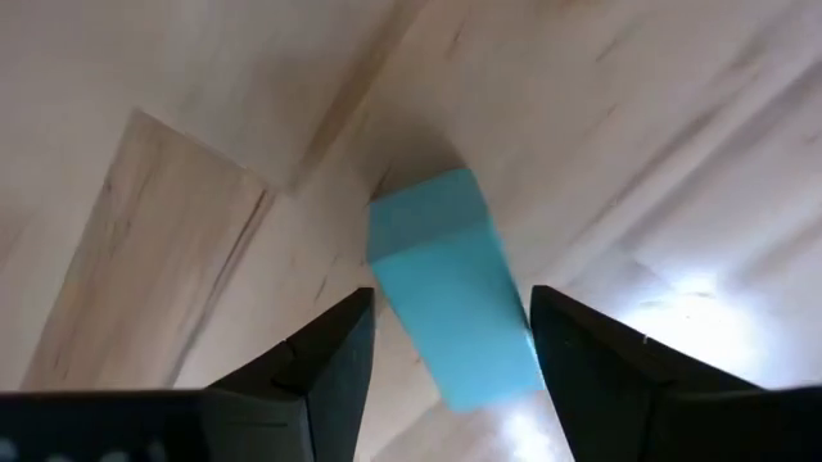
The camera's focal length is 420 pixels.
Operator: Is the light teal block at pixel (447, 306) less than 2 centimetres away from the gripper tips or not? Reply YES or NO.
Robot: YES
